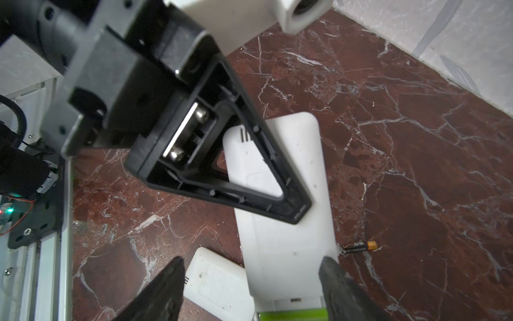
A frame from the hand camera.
If you sort the black-and-orange battery at column 358, row 247 and the white remote control by x ascending, which is at index 0, the black-and-orange battery at column 358, row 247 or the white remote control?
a) the white remote control
b) the black-and-orange battery
a
After a quarter turn to the left, which edge would the black-and-orange battery at column 358, row 247 be closer to, the top or bottom?
a) top
b) bottom
a
Would the black-and-orange battery at column 358, row 247 need a longer hook than the white remote control to pull it in to the camera?
a) yes
b) no
a
